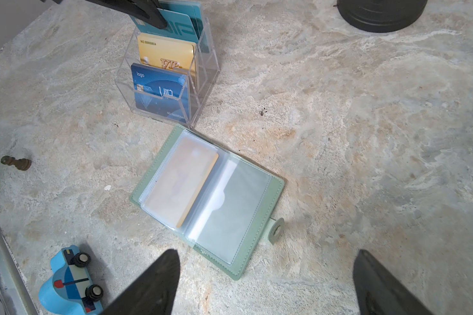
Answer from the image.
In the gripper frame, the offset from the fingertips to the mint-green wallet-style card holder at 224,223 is 3.7 centimetres left, 9.2 centimetres down and 10.8 centimetres forward.
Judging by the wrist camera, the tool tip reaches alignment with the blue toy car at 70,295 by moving down.
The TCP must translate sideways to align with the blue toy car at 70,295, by 18.3 centimetres left.
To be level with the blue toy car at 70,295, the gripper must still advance 6.3 centimetres.
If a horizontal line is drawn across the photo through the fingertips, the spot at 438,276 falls below it.
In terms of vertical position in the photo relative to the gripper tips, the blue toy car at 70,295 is further down.
